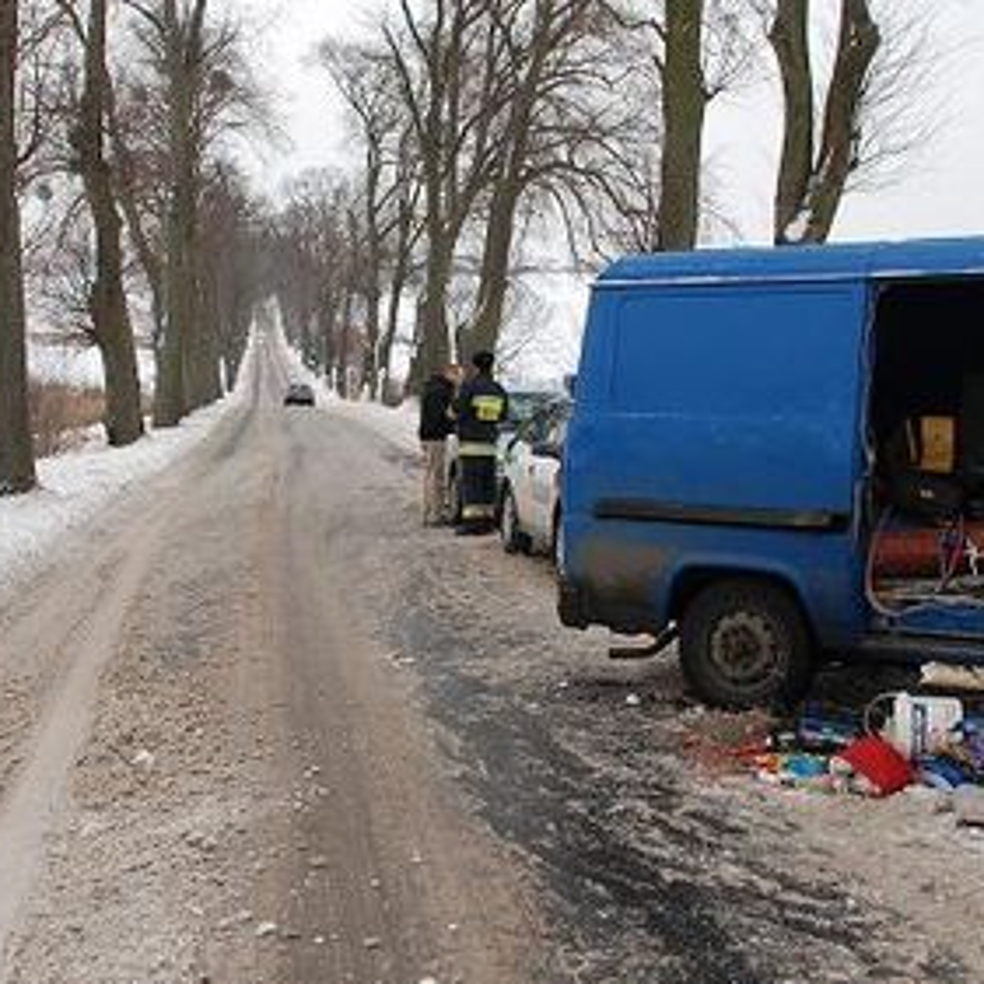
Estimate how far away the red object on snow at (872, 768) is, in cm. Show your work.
Opposite edges: (850, 740), (902, 791)
Real span ≈ 31.4 cm
Span in the image = √((902 - 850)² + (791 - 740)²) = 73 px
Focal length ≈ 1370 px
Depth = focal length × real span / span in the image = 1370 × 31.4 / 73 = 589.3 cm
